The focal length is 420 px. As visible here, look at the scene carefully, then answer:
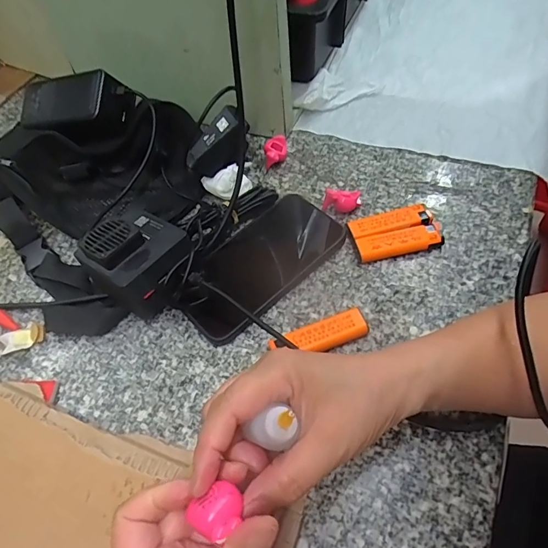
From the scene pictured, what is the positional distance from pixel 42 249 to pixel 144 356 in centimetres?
16.3

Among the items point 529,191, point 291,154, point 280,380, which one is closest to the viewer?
point 280,380

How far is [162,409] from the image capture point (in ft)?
1.071

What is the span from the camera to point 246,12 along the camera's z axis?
383 millimetres

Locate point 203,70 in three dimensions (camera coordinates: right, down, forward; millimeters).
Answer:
(-78, -225, 460)

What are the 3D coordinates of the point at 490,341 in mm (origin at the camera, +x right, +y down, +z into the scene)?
(137, 42, 263)

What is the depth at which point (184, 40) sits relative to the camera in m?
0.441

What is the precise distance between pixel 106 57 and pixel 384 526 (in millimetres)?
563

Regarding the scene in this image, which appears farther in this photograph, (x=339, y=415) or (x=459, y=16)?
(x=459, y=16)

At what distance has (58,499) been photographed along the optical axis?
28.5 cm

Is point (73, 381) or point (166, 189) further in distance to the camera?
point (166, 189)

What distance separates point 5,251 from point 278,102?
0.328 metres

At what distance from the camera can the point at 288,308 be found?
36.7 centimetres

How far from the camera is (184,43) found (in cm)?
44.3

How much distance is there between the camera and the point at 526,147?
449 millimetres

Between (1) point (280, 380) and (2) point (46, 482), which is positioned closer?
(1) point (280, 380)

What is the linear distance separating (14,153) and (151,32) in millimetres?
202

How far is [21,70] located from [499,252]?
688 millimetres

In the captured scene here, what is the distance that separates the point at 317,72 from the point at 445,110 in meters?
0.166

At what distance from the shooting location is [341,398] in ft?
0.711

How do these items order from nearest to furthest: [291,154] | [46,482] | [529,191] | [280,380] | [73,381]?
[280,380]
[46,482]
[73,381]
[529,191]
[291,154]

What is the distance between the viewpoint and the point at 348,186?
44.4 cm

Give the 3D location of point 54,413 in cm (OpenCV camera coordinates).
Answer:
(-17.0, 10.8, 32.3)
